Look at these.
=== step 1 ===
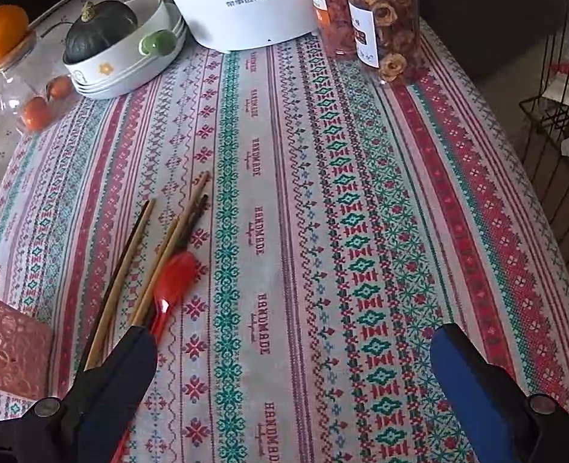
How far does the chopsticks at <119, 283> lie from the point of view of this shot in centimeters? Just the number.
27.2
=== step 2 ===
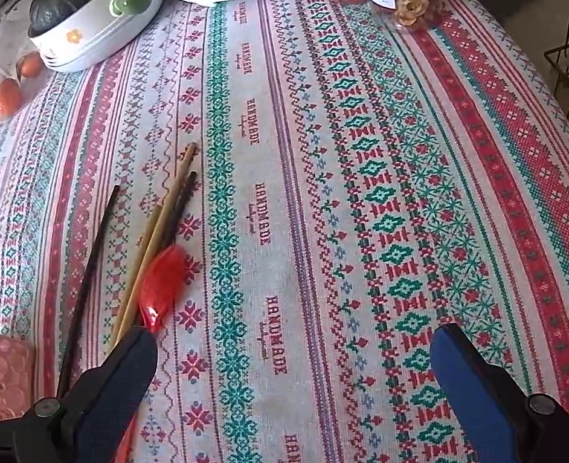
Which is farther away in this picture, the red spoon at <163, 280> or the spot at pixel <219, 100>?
spot at pixel <219, 100>
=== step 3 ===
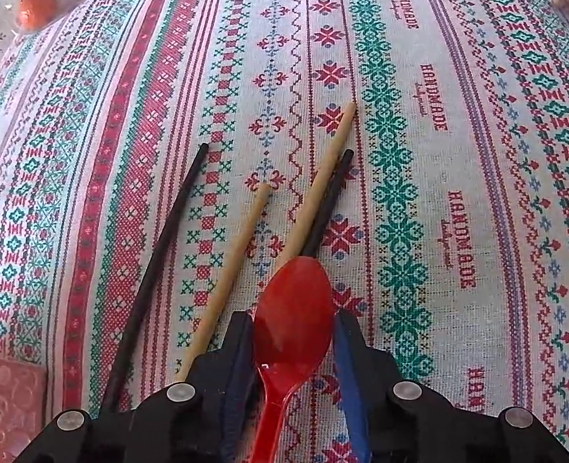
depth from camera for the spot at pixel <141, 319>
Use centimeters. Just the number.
14.8
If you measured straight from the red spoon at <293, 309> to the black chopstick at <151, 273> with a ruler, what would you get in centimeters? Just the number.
6.7
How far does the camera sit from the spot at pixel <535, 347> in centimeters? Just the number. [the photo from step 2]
13.7
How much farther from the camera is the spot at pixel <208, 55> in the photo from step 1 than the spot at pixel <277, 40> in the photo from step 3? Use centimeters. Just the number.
22.0
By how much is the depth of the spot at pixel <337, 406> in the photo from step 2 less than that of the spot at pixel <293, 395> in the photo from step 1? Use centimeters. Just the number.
4.3
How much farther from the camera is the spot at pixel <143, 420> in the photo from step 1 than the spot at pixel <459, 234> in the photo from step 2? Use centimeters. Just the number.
4.1
